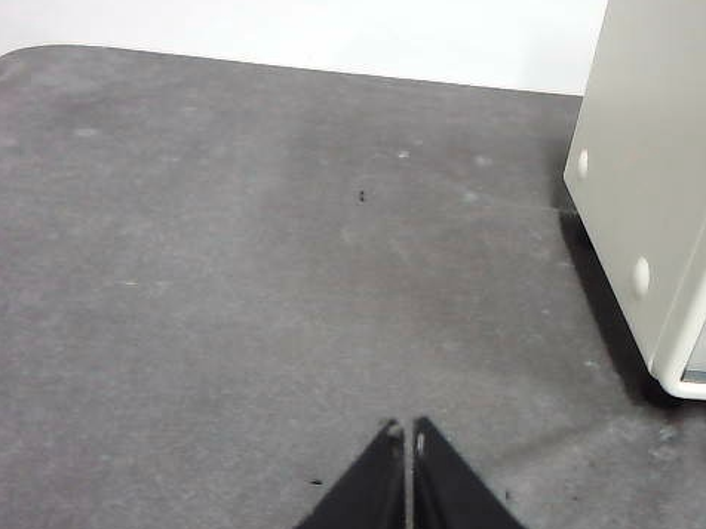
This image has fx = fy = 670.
Would the spot at pixel (x=2, y=20) be farther from the viewpoint than the spot at pixel (x=156, y=165)? Return a boolean. true
the depth at the spot at pixel (x=239, y=98) (centimetres)? A rough figure will do. Say it as you would aloud. sixty-two centimetres
The spot at pixel (x=614, y=322) is how far from the camera (centimetres)? A rough figure will do. Say it as you would aloud. thirty-six centimetres
Tell me how far into the scene the spot at pixel (x=451, y=131) sits, measured from the camera. Answer in centimetres. A rough figure will do. Say it as you would aloud. fifty-nine centimetres
distance camera the spot at pixel (x=8, y=399)
Answer in centimetres. A rough figure will do. Say it as you would aloud. twenty-nine centimetres
The spot at pixel (x=8, y=399) is how far from the spot at pixel (x=614, y=322) (centimetres)? A rough figure will do. Say it as you would aloud. twenty-nine centimetres
i need the depth for the spot at pixel (x=34, y=430)
Answer in centimetres. A rough figure will do. Say it as you would aloud. twenty-eight centimetres
I need the actual distance from the spot at pixel (x=451, y=131) to the spot at pixel (x=239, y=98), not the on-screen one. Answer in centimetres. A rough figure will do. Say it as you would aloud. nineteen centimetres
